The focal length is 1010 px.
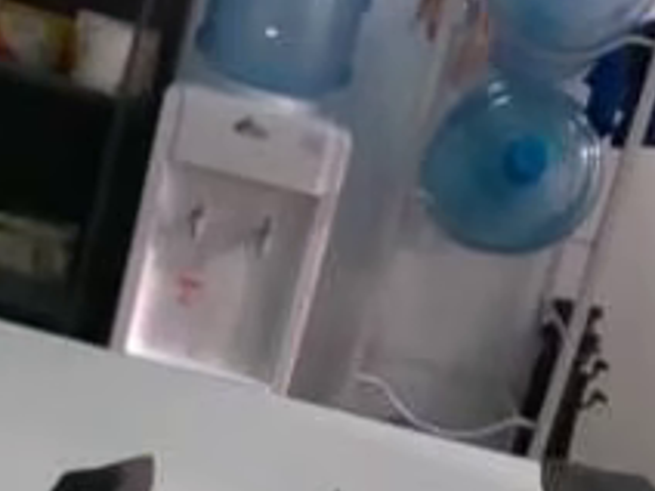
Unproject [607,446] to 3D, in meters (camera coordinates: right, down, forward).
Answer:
(0.574, 0.413, 2.100)

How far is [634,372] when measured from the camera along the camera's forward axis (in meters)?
2.060

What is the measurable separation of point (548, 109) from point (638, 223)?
478 millimetres

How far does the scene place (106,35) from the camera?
1668 mm

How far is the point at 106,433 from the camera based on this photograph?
1.827 feet

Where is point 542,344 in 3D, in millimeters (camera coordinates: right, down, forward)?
(423, 195, 2019)

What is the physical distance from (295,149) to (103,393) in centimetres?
98.8

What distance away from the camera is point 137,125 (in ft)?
5.738

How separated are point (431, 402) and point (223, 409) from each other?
4.860 feet

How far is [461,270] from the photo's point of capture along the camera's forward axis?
2.015 m

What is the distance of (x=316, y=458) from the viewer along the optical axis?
1.962 ft

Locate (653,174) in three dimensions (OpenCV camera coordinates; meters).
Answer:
(0.626, -0.137, 1.964)

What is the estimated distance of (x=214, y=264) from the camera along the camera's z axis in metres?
1.635

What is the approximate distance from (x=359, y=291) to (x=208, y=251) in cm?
47.9

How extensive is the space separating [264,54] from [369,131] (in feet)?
1.252

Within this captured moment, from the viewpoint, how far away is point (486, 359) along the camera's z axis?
6.738ft

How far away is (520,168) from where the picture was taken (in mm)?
1472
